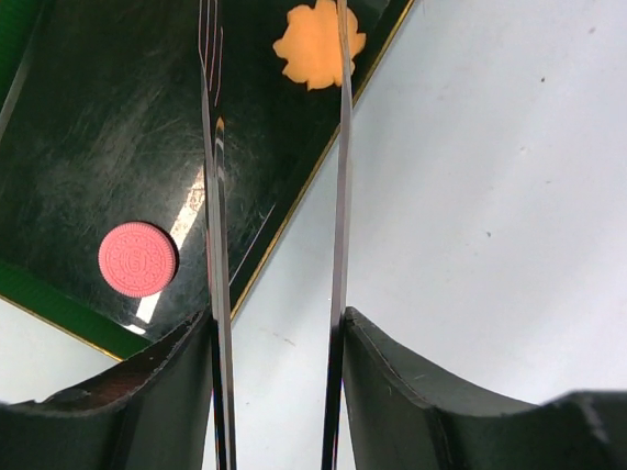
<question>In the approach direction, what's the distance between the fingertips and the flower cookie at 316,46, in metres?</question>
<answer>approximately 0.141 m</answer>
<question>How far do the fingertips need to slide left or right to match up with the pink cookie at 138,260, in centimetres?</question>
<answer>8.1 cm left</answer>
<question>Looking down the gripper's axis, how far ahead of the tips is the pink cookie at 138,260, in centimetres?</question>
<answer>approximately 7.8 cm</answer>
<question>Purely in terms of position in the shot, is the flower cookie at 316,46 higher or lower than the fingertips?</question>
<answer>higher</answer>
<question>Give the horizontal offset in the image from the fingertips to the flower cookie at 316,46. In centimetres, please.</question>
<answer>1.9 cm right</answer>
